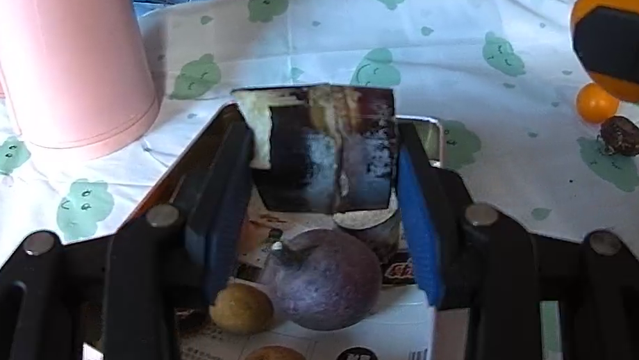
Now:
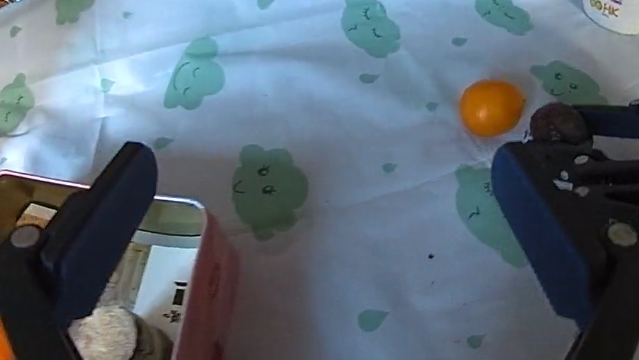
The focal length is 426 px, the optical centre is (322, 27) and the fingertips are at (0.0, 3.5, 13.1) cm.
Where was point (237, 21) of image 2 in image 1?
[406, 41]
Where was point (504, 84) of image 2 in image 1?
[605, 90]
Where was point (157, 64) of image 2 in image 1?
[341, 62]
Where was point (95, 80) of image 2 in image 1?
[286, 67]
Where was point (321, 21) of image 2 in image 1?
[468, 49]
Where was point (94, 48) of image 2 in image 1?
[285, 43]
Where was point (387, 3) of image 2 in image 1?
[514, 43]
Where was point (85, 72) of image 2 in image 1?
[276, 60]
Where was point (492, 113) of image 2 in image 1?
[599, 103]
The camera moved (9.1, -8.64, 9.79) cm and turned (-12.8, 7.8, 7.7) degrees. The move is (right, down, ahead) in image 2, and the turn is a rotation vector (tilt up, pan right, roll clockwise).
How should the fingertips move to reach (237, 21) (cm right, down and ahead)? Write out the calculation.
Same point in image 1: (406, 41)
Lens distortion: small
With the camera's turn undone = (406, 41) rotated by (12.8, -7.8, -7.7) degrees = (343, -62)
Disparity in x = 343 − 237 = 106 px
Pixels from centre = 343 − 322 = 21 px
Depth = (focal length × move right − pixels from centre × move ahead) / disparity = (426 × 9.1 − 21 × 9.79) / 106 = (3876.6 − 205.59) / 106 = 3671.01 / 106 = 34.6 cm
Right of the camera = (x − centre x) × depth / focal length = (237 − 322) × 34.6 / 426 = -6.9 cm
Down from the camera = (y − centre y) × depth / focal length = (21 − 27) × 34.6 / 426 = -0.5 cm
From the fingertips = (right, down, depth) − fingertips = (-6.9, -0.5, 34.6) − (0.0, 3.5, 13.1) = (-6.9, -4.0, 21.5) cm
Between the fingers? no
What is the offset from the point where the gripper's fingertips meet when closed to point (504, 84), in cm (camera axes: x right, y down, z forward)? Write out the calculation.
Same point in image 1: (605, 90)
Lens distortion: large, but it mostly cancels out here
With the camera's turn undone = (605, 90) rotated by (12.8, -7.8, -7.7) degrees = (527, -39)
Disparity in y = -39 − 84 = -123 px
Pixels from centre = -39 − 27 = -66 px
Depth = (focal length × move down − pixels from centre × move ahead) / disparity = (426 × (-8.64) − (-66) × 9.79) / (-123) = (-3680.64 − (-646.14)) / (-123) = -3034.5 / (-123) = 24.7 cm
Right of the camera ≈ 11.3 cm
Down from the camera ≈ 3.6 cm
From the fingertips = (right, down, depth) − fingertips = (11.3, 3.6, 24.7) − (0.0, 3.5, 13.1) = (11.3, 0.1, 11.6) cm
Between the fingers? no
